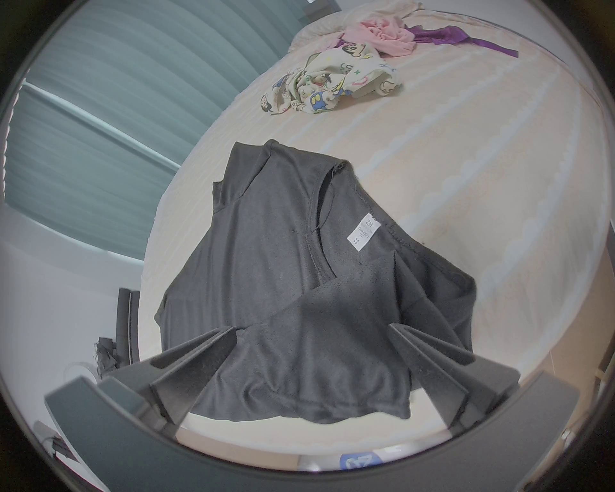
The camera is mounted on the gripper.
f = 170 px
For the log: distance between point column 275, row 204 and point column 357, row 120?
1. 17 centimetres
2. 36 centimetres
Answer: 1.
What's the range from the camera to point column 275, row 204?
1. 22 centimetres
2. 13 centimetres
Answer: 1.
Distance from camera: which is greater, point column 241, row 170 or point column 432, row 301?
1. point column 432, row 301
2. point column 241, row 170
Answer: 2.
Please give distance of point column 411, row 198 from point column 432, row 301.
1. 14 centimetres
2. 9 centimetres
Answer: 2.
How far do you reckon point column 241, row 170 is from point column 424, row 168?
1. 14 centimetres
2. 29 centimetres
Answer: 2.
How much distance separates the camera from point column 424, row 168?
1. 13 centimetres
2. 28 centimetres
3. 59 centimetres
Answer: 1.
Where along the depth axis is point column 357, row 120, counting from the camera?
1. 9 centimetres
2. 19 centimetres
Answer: 2.
